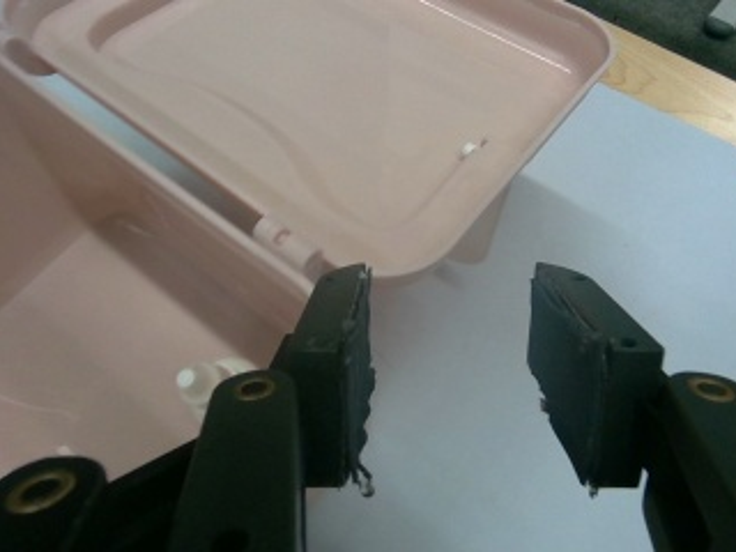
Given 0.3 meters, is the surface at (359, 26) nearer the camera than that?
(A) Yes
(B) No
(A) Yes

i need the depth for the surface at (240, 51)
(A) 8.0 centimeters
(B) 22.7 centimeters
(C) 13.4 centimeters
(B) 22.7 centimeters

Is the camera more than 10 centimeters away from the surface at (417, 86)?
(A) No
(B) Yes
(B) Yes

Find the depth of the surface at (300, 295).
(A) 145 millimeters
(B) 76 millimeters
(A) 145 millimeters

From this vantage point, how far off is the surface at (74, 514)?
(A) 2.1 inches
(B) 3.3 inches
(A) 2.1 inches

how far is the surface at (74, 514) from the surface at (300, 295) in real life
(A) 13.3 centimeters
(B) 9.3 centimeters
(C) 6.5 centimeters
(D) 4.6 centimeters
(B) 9.3 centimeters

